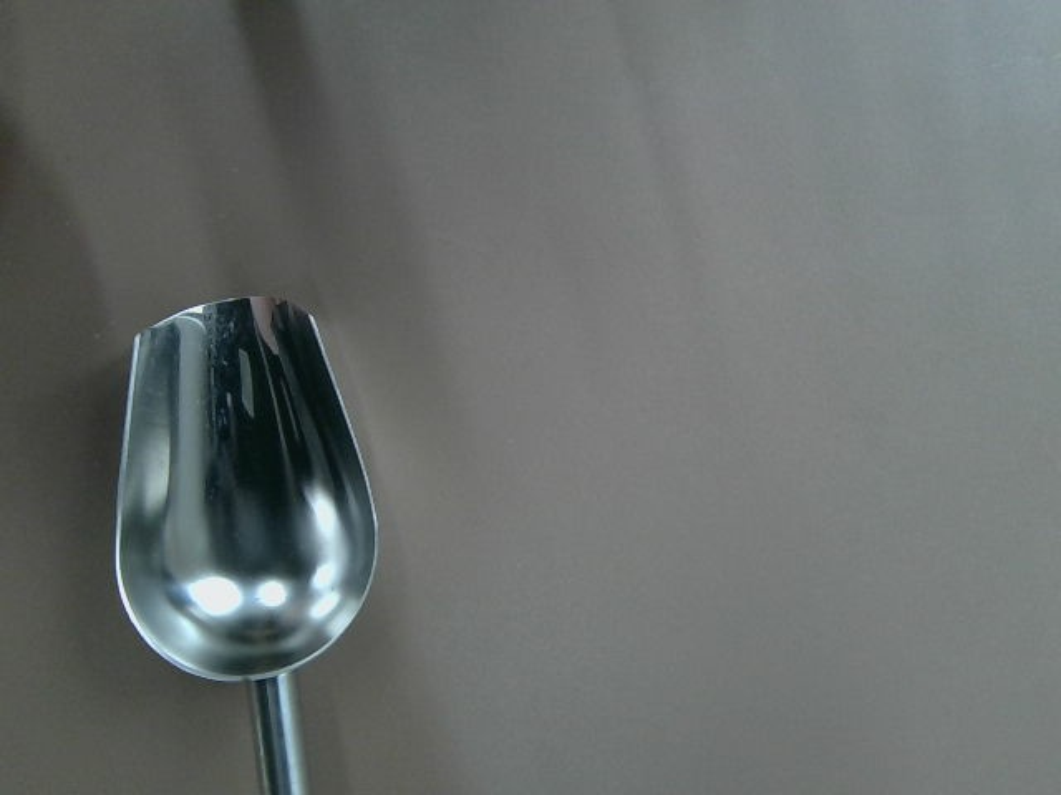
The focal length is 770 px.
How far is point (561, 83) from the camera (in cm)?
32.8
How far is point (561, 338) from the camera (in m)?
0.335
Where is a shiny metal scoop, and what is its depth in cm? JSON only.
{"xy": [241, 496], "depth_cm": 30.9}
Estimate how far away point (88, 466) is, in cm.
32.5
